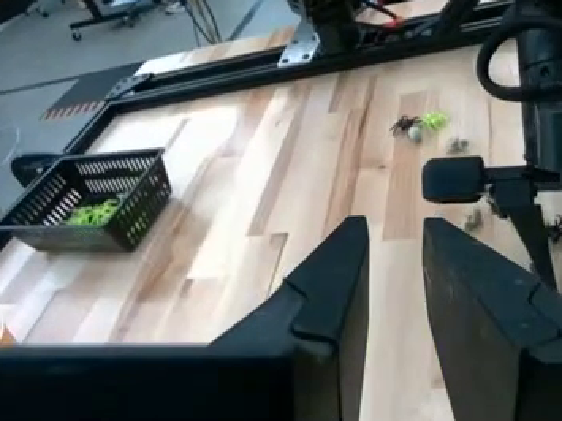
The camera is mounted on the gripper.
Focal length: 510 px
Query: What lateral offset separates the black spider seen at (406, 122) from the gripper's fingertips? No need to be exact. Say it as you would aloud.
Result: five centimetres to the right
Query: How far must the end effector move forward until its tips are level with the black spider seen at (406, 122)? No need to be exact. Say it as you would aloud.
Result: forty centimetres
